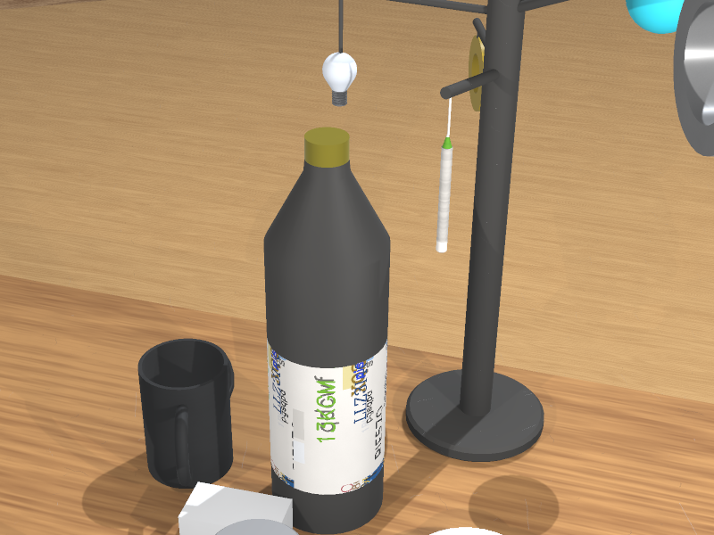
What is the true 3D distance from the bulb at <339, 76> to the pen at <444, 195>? Roughly 12.8 centimeters.
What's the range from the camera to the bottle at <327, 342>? Roughly 79.4 centimeters.
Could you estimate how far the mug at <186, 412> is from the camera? Roughly 87.6 centimeters.
